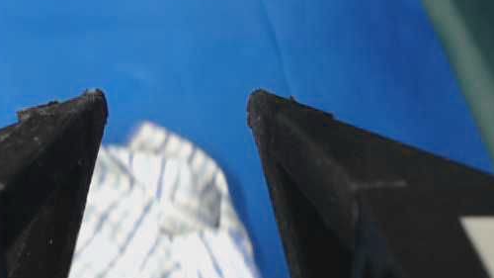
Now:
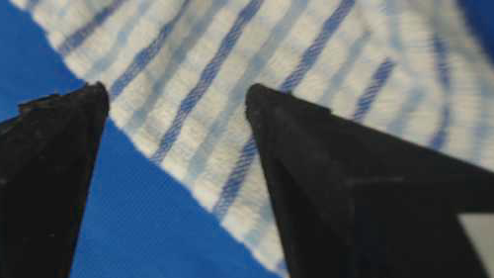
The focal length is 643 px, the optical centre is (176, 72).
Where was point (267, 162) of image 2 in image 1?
on the gripper
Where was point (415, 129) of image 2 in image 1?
out of view
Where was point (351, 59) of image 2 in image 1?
out of view
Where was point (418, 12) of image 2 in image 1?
out of view
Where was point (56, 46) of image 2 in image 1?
out of view
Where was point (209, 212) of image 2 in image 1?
out of view
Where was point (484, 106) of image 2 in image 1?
out of view
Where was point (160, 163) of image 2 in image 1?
out of view
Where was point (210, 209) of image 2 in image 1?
out of view
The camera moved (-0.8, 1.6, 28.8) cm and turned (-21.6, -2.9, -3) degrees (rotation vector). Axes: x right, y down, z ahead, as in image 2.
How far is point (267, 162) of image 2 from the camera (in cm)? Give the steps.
Same point in image 1: it moves with the camera, so can't triangulate
Depth by eye ≈ 13.9 cm
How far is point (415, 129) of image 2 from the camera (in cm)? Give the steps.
Same point in image 1: out of view, so can't triangulate
Depth by eye ≈ 22.7 cm
